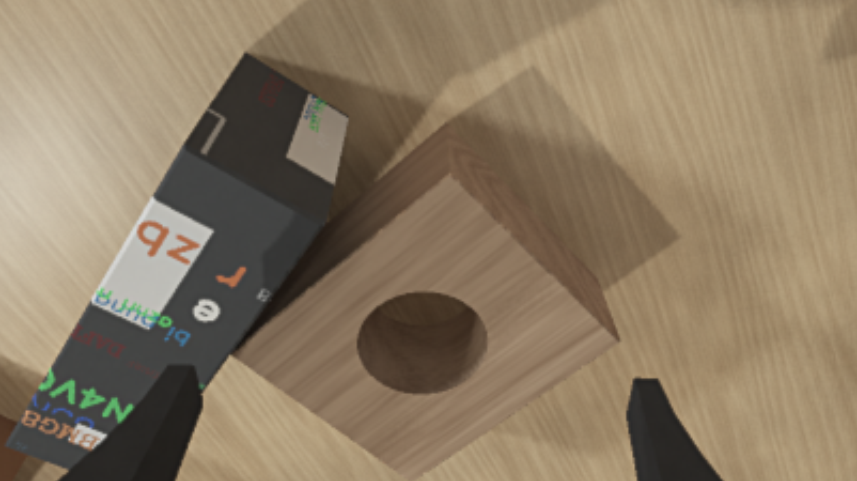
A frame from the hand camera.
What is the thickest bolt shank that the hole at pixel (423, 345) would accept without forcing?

1.3 inches

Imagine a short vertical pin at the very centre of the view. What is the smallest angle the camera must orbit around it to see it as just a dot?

31 degrees

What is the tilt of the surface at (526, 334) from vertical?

90 degrees

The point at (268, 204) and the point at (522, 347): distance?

3.3 inches

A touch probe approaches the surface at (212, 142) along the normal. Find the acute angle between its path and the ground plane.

0 degrees

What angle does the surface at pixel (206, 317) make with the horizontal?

0 degrees

